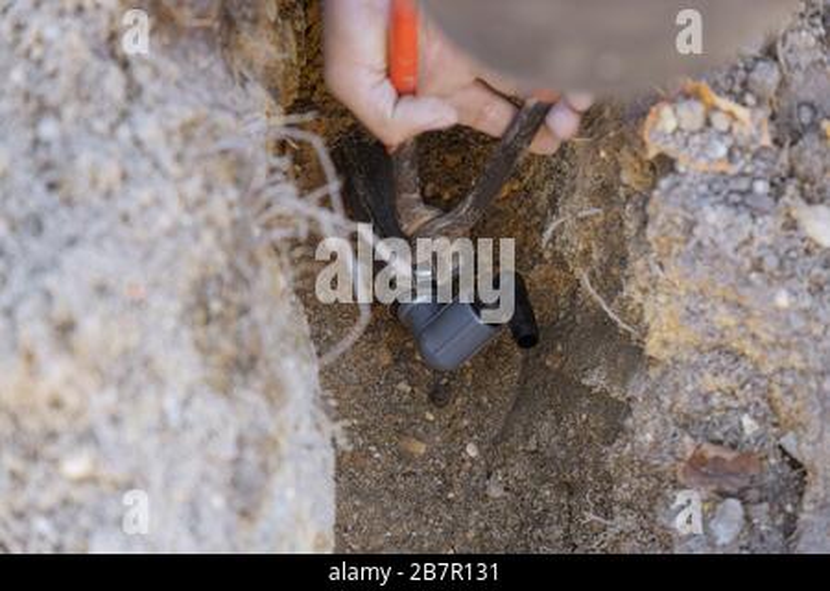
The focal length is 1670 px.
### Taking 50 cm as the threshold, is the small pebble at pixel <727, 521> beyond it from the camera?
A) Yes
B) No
A) Yes

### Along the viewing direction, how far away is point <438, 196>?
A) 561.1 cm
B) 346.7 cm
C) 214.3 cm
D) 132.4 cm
D) 132.4 cm

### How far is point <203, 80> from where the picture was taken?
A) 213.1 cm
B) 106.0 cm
B) 106.0 cm

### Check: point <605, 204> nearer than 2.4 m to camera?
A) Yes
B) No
A) Yes

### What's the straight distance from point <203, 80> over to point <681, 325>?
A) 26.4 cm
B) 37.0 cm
B) 37.0 cm

